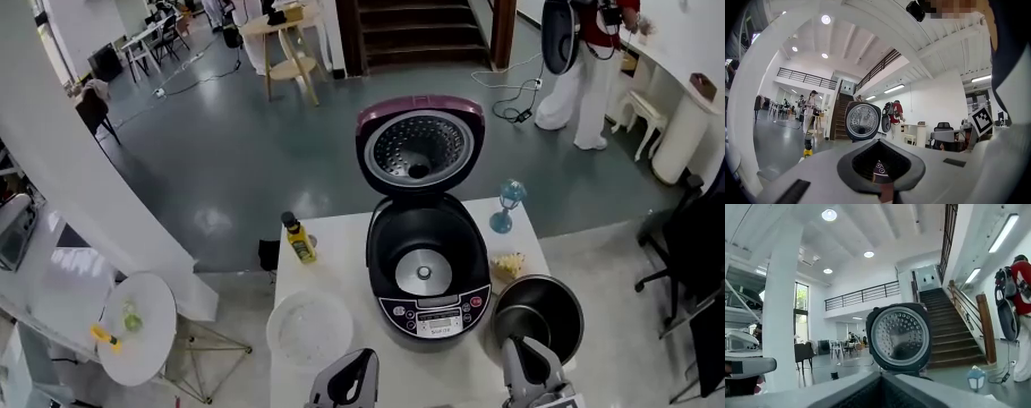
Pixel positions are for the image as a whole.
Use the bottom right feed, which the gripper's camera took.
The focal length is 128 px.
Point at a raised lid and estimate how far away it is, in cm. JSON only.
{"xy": [898, 336], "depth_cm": 50.1}
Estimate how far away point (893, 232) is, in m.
6.69
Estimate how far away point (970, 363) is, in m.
2.08
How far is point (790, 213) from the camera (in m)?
1.25
